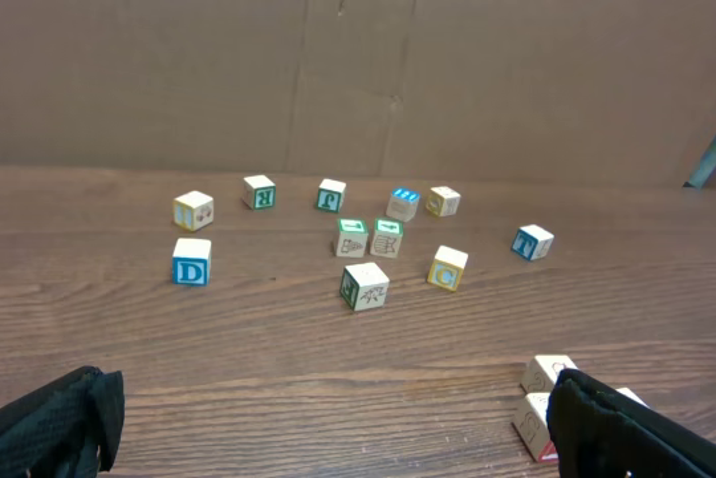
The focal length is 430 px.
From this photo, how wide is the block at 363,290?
4.2 centimetres

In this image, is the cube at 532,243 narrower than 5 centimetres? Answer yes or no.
yes

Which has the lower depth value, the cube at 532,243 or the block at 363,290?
the block

